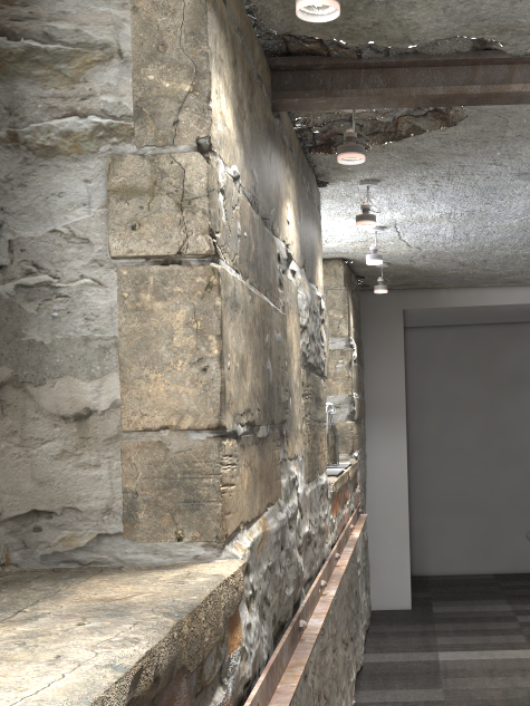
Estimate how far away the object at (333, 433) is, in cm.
472.4
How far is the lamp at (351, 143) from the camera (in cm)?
265.0
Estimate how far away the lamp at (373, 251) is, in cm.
442.9
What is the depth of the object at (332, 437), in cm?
463.1
